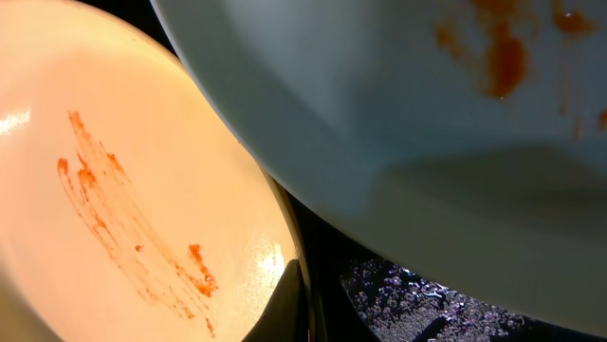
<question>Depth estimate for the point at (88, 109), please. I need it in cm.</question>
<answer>11.8 centimeters.</answer>
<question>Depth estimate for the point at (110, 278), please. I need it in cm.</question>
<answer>13.2 centimeters.</answer>
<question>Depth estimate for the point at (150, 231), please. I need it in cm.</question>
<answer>11.9 centimeters.</answer>
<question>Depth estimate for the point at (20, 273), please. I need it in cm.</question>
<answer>15.0 centimeters.</answer>
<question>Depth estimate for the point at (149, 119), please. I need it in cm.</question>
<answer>10.8 centimeters.</answer>
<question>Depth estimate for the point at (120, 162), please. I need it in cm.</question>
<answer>11.7 centimeters.</answer>
